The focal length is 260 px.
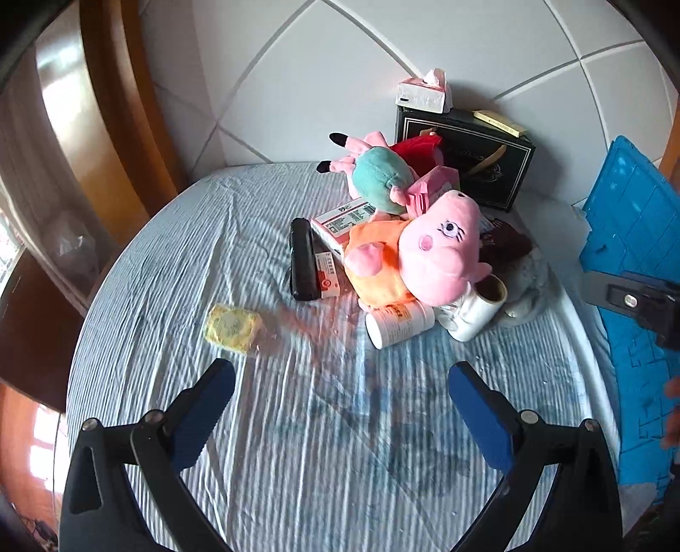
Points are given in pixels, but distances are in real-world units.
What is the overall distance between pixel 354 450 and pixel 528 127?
0.717m

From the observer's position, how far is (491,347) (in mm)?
311

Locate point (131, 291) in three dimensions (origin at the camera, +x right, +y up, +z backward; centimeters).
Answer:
(-39.6, -0.8, -37.9)

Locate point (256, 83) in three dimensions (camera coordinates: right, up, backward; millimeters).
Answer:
(-187, 455, -430)

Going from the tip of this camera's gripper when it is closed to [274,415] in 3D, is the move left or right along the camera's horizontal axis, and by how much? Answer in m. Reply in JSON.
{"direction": "left", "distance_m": 0.077}

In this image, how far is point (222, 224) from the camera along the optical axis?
46.6 centimetres

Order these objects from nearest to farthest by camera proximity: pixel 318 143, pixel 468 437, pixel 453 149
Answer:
pixel 468 437
pixel 453 149
pixel 318 143

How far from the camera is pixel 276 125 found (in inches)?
20.51

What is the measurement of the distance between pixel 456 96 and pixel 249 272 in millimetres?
548

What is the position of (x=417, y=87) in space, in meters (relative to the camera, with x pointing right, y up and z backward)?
(0.130, 0.338, -0.333)

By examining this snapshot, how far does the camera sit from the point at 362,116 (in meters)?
0.485

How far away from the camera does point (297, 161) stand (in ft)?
1.962

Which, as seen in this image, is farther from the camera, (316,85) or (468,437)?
(316,85)

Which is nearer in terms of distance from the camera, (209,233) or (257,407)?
(257,407)

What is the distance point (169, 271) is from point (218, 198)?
0.209 metres

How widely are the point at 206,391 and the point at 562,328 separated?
0.475m

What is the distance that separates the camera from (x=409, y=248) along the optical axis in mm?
243

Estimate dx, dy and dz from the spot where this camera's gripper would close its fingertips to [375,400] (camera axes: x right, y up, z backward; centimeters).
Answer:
(4.0, -9.6, -15.1)

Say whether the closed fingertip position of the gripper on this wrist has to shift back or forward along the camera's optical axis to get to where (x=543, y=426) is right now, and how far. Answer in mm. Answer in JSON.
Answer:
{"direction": "back", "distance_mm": 77}

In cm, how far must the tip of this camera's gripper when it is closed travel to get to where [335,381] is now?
18.4

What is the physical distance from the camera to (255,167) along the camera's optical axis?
1.931 ft

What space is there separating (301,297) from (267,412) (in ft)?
0.517

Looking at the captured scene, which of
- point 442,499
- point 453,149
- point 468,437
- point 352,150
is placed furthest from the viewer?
point 453,149

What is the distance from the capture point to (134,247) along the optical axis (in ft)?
1.470

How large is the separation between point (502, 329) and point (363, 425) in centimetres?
23.8

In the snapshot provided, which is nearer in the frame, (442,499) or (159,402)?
(442,499)

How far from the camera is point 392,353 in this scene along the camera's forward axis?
31.4cm
